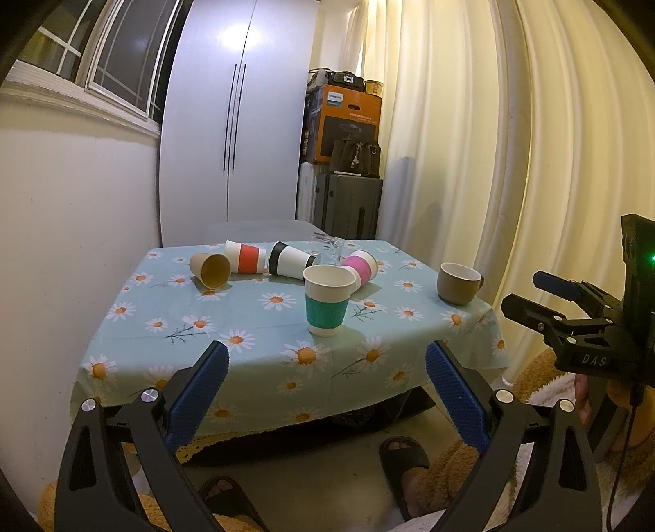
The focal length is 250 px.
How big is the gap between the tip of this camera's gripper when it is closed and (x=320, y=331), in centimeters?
24.6

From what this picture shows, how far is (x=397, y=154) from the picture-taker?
1.30 metres

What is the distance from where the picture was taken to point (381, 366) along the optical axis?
39.1cm

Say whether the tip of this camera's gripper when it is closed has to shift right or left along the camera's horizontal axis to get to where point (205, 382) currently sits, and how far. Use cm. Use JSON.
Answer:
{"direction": "left", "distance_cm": 4.9}

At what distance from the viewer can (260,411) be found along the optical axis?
330 mm

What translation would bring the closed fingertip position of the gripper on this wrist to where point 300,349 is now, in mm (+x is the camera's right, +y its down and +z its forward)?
(-39, 70, 210)

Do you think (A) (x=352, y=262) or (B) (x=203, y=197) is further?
(B) (x=203, y=197)

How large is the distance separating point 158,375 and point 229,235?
0.73m

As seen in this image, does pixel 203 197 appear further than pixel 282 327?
Yes

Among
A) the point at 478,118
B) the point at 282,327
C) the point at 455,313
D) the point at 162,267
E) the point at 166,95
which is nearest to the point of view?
the point at 282,327

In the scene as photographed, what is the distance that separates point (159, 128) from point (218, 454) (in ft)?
6.06

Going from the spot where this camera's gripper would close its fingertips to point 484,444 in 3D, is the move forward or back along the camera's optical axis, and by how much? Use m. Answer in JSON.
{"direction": "back", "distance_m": 0.075}

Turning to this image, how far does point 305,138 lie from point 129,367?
1.78m

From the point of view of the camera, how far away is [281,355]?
1.068ft

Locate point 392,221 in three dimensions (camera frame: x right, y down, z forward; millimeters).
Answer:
(363, -304, 1399)

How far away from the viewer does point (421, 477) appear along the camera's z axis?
38.6cm

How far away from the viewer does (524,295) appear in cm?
77.4

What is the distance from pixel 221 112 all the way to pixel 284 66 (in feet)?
1.87

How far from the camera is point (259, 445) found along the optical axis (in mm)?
509

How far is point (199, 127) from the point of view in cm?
132.5

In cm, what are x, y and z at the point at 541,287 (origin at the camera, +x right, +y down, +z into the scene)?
(22.8, 1.4, 20.0)

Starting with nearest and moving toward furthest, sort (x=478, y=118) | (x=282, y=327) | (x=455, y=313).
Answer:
(x=282, y=327) < (x=455, y=313) < (x=478, y=118)

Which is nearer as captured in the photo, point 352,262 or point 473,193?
point 352,262

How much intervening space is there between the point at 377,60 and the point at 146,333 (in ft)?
6.91

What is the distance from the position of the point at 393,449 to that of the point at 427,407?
185 millimetres

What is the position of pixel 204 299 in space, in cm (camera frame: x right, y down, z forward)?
(-23.0, 4.6, 42.8)

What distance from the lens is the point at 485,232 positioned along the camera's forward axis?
2.851 feet
